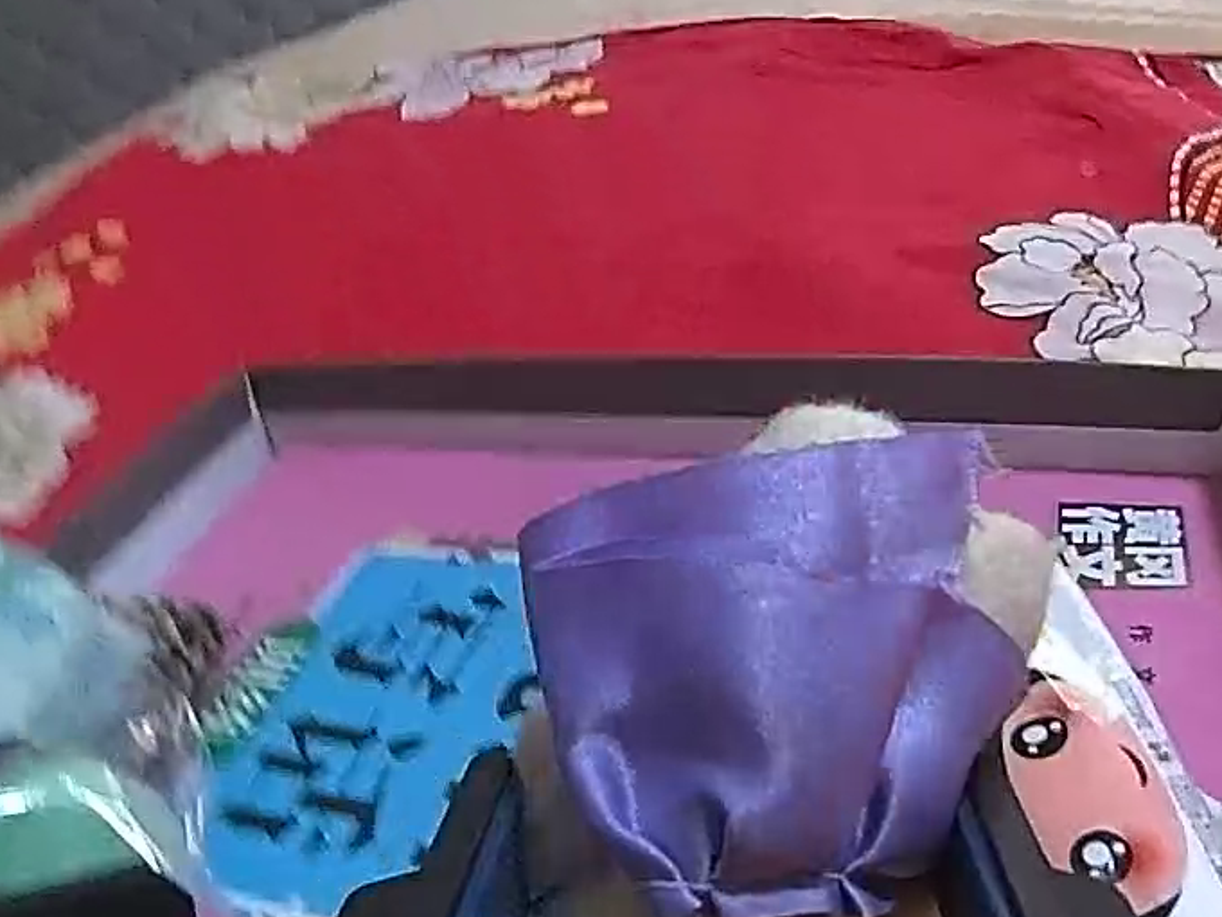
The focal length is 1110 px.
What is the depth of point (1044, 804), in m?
0.153
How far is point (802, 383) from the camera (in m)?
0.292
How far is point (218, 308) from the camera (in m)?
0.417
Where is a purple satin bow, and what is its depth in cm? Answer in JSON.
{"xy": [775, 684], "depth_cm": 9.7}
